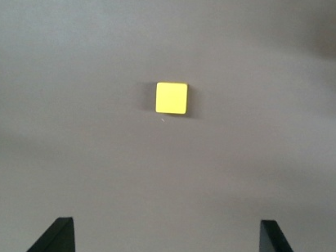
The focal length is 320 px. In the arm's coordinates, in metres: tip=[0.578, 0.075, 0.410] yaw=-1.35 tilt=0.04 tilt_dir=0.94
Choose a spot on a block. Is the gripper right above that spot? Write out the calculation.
Block: pixel (172, 97)
Going straight down, the gripper lands at: (188, 125)
Offset right in the image: about -0.024 m
Offset up in the image: about 0.054 m
Image right, in the arm's axes = (cos(yaw), sin(yaw)) = (cos(-1.35), sin(-1.35)) = (0.219, -0.976)
Image up, in the arm's axes = (-sin(yaw), cos(yaw)) = (0.976, 0.219)
Move = offset right * image right + offset up * image up = -0.024 * (0.219, -0.976) + 0.054 * (0.976, 0.219) = (0.047, 0.035) m
New position = tip + move = (0.578, 0.075) + (0.047, 0.035) = (0.625, 0.110) m
Length of the move = sqrt(0.047^2 + 0.035^2) = 0.059 m
Lined up (within 0.02 m)? 0.059 >= 0.02, so no
